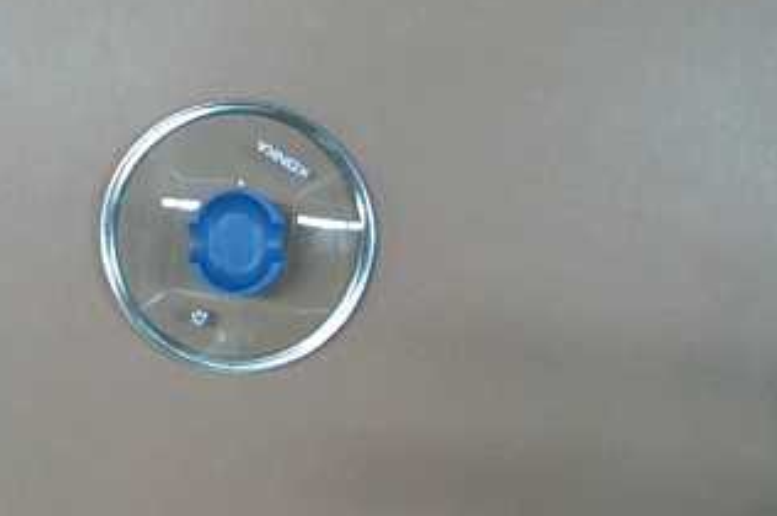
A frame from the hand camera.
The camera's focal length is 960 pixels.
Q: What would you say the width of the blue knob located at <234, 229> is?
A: About 54 mm across.
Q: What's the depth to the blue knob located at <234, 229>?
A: Somewhere near 549 mm.
